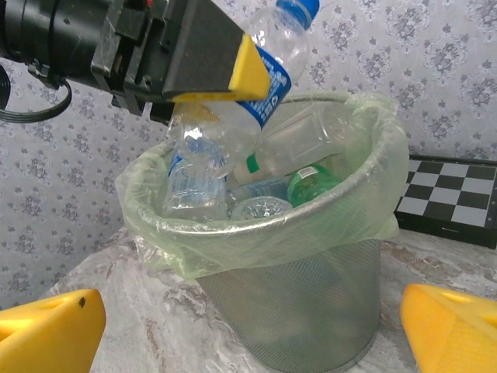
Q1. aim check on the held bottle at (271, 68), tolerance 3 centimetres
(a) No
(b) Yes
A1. (a) No

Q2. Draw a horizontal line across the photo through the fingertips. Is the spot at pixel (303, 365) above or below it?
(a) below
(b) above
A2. (a) below

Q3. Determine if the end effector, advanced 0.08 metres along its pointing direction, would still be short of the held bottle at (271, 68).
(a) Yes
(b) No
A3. (a) Yes

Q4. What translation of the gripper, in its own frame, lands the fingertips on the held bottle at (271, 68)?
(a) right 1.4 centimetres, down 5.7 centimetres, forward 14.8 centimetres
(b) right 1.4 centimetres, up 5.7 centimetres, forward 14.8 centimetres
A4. (b) right 1.4 centimetres, up 5.7 centimetres, forward 14.8 centimetres

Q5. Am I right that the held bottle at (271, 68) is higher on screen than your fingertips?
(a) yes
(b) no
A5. (a) yes

